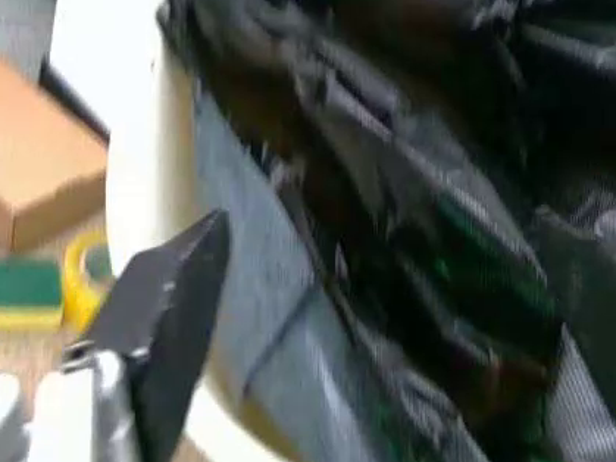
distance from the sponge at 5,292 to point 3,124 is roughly 231 mm
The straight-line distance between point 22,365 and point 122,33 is 417 mm.
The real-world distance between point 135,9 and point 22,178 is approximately 253 mm.
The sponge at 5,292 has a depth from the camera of 567 mm.
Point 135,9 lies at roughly 748 mm from the camera.
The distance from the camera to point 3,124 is 702 mm.
